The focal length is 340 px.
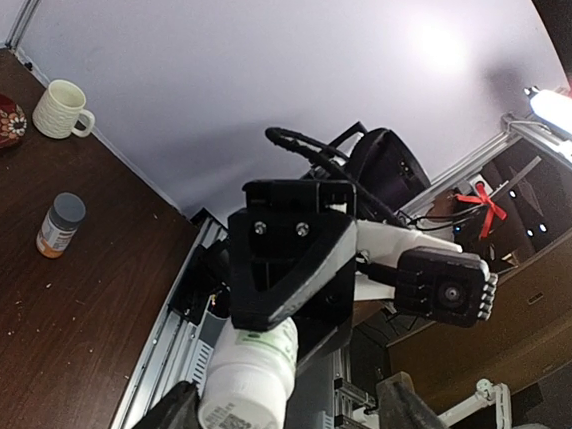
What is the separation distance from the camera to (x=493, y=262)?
318.1 centimetres

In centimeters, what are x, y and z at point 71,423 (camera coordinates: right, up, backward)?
(-28.6, -27.3, -32.4)

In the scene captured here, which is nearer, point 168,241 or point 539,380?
point 168,241

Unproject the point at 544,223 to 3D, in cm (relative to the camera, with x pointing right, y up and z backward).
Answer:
(339.3, -8.8, -353.2)

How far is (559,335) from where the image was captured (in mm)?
1863

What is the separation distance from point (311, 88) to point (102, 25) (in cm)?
50.7

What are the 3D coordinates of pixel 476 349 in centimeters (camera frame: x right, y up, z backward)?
(159.1, -111.4, -234.6)

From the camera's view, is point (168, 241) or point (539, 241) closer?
point (168, 241)

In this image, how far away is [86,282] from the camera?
0.479m

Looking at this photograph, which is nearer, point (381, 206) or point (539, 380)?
point (381, 206)

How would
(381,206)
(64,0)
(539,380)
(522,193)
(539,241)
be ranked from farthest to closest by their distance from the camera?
(522,193) → (539,241) → (539,380) → (64,0) → (381,206)

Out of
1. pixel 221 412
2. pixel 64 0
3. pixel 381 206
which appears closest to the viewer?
pixel 221 412

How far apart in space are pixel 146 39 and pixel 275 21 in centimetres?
28.6

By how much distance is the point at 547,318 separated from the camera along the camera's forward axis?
1999 mm

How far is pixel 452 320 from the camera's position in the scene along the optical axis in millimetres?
152

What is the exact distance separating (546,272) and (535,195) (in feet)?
7.037

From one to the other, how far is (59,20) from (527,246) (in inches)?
189.60

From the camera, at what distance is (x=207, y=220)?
0.834 metres

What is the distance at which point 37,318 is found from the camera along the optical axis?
1.234 feet

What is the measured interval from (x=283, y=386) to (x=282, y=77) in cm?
66.2

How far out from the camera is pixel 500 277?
257.3 centimetres

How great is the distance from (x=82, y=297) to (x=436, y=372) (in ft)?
9.422

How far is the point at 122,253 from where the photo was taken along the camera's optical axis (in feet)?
1.883
